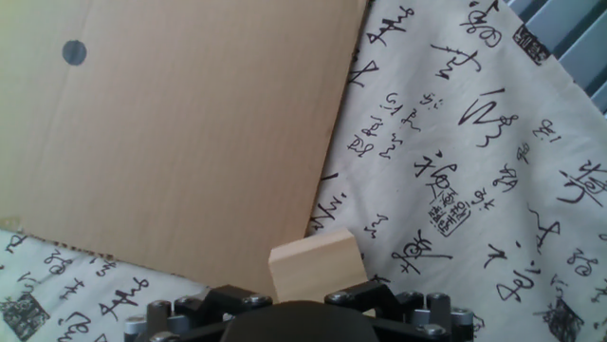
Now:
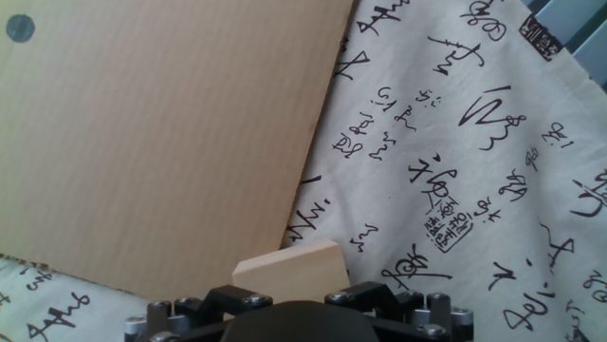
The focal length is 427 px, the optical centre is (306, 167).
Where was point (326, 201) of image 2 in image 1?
[343, 195]
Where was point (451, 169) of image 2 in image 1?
[452, 164]
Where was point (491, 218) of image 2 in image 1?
[486, 207]
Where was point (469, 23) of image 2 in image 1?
[468, 31]
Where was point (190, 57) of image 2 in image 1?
[220, 73]
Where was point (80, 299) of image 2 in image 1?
[140, 283]
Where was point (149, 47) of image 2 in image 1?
[184, 65]
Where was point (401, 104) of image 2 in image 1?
[407, 108]
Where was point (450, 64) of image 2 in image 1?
[450, 69]
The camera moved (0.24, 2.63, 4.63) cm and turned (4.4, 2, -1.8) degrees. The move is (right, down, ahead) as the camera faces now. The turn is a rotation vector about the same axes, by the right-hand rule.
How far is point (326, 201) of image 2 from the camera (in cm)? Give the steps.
Same point in image 1: (343, 195)
Lens distortion: small
With the camera's turn undone = (343, 195) rotated by (-4.4, -2, 1.8) degrees = (327, 229)
Parallax in y = 229 − 201 = 28 px
Pixels from centre = 229 − 167 = 62 px
Depth = (focal length × move down − pixels from centre × move ahead) ÷ parallax = (427 × 2.63 − 62 × 4.63) ÷ 28 = (1123.01 − 287.06) ÷ 28 = 835.95 ÷ 28 = 29.9 cm
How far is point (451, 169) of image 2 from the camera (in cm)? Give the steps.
Same point in image 1: (452, 164)
Lens distortion: small
With the camera's turn undone = (452, 164) rotated by (-4.4, -2, 1.8) degrees = (435, 201)
Parallax in y = 201 − 169 = 32 px
Pixels from centre = 201 − 167 = 34 px
Depth = (focal length × move down − pixels from centre × move ahead) ÷ parallax = (427 × 2.63 − 34 × 4.63) ÷ 32 = (1123.01 − 157.42) ÷ 32 = 965.59 ÷ 32 = 30.2 cm
